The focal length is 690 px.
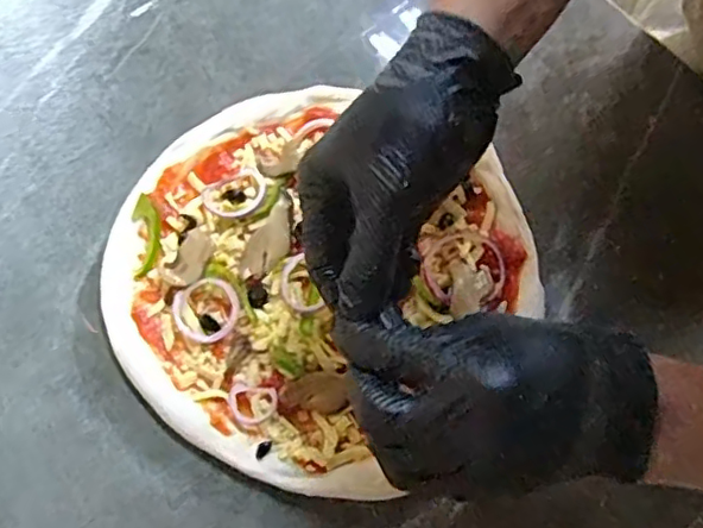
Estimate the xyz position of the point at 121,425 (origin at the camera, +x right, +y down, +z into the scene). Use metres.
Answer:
(-0.149, 0.104, 0.443)

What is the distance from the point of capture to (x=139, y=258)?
0.463m

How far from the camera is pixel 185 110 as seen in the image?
50.4 cm

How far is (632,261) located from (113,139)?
1.231 feet

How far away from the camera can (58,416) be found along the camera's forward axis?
1.467 ft

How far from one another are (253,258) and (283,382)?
0.279 ft

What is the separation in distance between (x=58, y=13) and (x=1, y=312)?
23.6cm

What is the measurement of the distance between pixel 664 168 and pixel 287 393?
30.1 centimetres

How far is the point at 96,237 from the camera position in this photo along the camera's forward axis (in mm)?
478

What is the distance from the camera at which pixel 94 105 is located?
1.668 feet

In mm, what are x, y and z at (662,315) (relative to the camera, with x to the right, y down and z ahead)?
(202, 34, 446)

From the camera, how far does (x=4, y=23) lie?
0.532 metres

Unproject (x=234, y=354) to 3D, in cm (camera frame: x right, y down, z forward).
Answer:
(-7.5, 5.8, 43.7)

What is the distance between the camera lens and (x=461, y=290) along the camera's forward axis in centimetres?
44.1

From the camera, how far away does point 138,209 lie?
46.5 cm

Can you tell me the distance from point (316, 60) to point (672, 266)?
29.0 centimetres

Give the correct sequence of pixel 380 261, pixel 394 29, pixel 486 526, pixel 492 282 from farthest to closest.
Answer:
pixel 394 29 → pixel 492 282 → pixel 486 526 → pixel 380 261

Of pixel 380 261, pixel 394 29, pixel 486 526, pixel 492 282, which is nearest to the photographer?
pixel 380 261

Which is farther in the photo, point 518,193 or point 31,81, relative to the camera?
point 31,81

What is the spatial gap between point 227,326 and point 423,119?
0.203 m

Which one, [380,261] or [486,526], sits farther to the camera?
[486,526]

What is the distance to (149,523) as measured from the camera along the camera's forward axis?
1.395ft

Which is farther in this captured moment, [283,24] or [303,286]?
[283,24]
